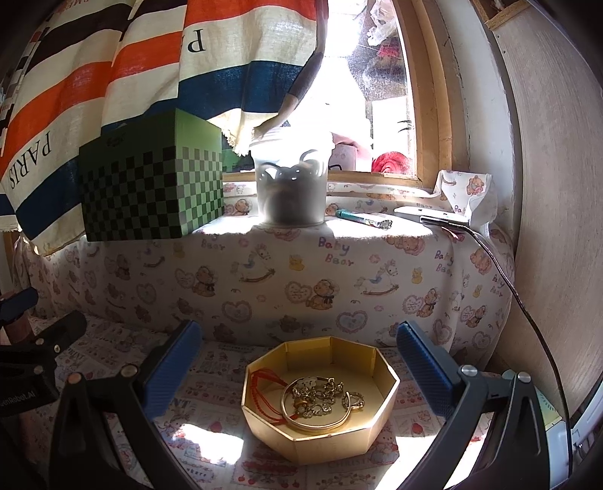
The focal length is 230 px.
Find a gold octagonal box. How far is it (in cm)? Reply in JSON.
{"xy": [357, 365], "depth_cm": 21.0}
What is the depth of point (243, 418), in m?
0.160
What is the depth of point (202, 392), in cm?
18.4
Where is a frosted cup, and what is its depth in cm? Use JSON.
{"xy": [290, 157], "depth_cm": 21.4}
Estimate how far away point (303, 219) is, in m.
0.242
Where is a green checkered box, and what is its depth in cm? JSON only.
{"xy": [151, 176], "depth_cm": 18.6}
